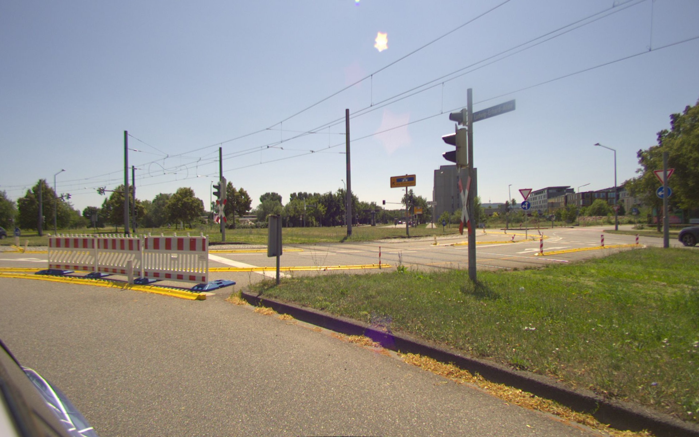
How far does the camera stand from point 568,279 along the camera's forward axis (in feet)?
26.1

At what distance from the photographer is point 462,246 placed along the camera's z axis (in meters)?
17.2

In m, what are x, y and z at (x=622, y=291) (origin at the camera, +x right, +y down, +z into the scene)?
(4.94, 1.28, 6.46)

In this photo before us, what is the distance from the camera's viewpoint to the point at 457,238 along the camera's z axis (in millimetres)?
22694

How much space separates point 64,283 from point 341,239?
15633 mm

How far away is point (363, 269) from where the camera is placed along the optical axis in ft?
31.5

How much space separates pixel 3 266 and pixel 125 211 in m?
61.8

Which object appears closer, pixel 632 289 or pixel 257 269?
pixel 632 289

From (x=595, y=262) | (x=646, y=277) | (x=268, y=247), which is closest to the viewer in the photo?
(x=646, y=277)

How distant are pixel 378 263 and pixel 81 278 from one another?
772 centimetres

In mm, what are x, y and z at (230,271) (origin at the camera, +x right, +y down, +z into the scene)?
(-2946, 1376, 9420)

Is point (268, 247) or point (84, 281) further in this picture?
point (268, 247)

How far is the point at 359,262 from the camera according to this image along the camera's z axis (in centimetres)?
1151

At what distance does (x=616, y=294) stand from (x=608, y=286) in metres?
1.03

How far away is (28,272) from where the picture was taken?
10142 mm

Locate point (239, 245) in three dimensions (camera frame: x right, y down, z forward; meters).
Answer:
(-5.12, 1.33, 17.72)

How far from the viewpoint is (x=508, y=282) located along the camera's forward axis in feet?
24.0

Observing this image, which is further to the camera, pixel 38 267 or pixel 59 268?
pixel 38 267

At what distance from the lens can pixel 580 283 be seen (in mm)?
7474

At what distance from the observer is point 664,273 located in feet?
27.6

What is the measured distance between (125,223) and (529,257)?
79.3m

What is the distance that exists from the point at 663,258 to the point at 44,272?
18.0 meters

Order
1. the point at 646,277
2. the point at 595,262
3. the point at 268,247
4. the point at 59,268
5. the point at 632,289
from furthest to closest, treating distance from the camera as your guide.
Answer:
the point at 268,247 > the point at 595,262 > the point at 59,268 > the point at 646,277 > the point at 632,289
